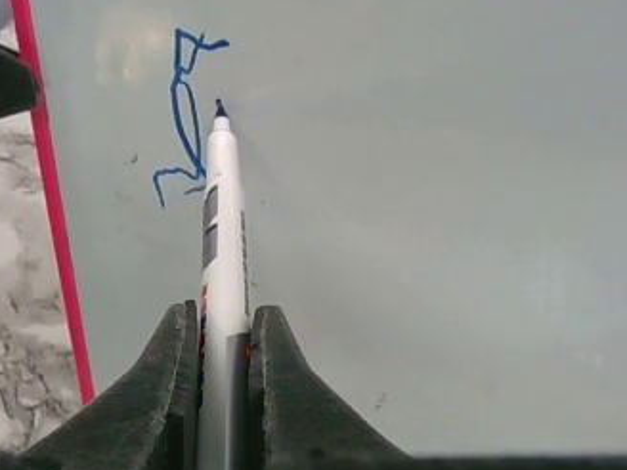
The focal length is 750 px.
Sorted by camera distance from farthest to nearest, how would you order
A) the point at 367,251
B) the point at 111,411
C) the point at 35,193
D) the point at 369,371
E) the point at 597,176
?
the point at 35,193
the point at 369,371
the point at 367,251
the point at 597,176
the point at 111,411

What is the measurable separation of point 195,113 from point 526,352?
11.6 centimetres

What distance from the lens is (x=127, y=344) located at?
255mm

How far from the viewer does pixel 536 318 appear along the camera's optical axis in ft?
0.698

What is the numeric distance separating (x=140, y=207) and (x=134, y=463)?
154mm

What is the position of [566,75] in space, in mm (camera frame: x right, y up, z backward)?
(58, 37, -176)

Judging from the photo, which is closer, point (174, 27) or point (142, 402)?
point (142, 402)

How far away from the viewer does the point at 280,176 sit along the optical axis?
0.681 feet

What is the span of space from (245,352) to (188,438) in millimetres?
32

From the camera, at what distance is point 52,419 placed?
0.399m

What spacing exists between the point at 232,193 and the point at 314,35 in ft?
0.154

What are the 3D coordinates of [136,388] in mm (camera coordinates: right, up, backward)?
(-25, -22, -104)

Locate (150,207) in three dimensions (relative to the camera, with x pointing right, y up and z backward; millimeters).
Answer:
(-49, 8, -222)

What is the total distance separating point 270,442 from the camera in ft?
0.278

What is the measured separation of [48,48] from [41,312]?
0.899ft

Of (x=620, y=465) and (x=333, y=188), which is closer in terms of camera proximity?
(x=620, y=465)

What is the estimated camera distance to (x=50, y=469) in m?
0.075

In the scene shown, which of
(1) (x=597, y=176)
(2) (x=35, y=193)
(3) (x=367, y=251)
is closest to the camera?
(1) (x=597, y=176)

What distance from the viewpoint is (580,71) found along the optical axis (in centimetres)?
17.5

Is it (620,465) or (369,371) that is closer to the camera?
(620,465)

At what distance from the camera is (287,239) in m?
0.218

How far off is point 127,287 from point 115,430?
0.158 m

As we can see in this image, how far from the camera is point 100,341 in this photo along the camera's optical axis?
25.7 centimetres
